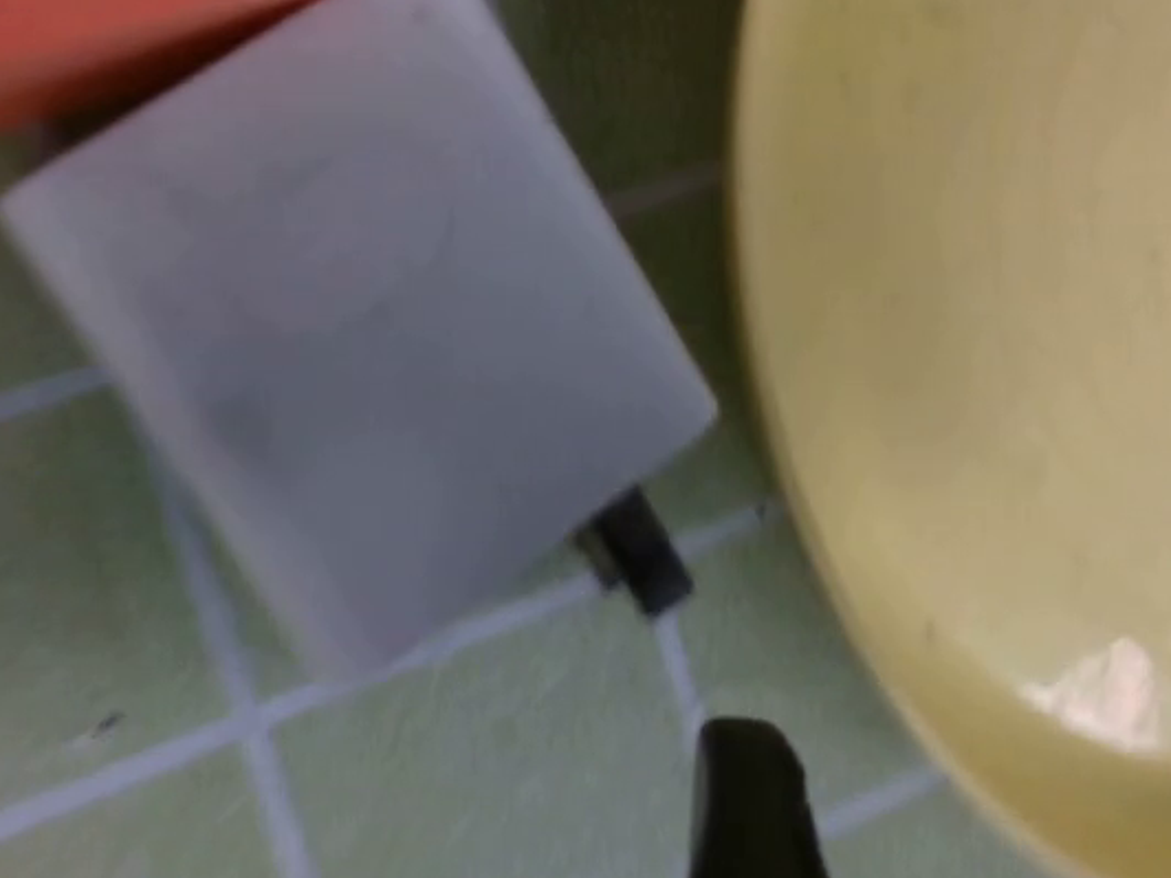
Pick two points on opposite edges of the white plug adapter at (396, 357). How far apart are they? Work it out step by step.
Actual size: about 5.0 cm
Edge pixels: (216, 64), (527, 570)
Size in pixels = sqrt((527 - 216)^2 + (570 - 64)^2) = 594 px
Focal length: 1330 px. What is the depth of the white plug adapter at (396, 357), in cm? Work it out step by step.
Depth = focal length * actual size / size in pixels = 1330 * 5.0 / 594 = 11.2 cm
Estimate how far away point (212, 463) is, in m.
0.11
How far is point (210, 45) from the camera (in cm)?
11.0
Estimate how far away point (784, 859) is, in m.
0.09
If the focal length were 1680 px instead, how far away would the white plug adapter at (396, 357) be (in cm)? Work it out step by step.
Depth = focal length * actual size / size in pixels = 1680 * 5.0 / 594 = 14.1 cm
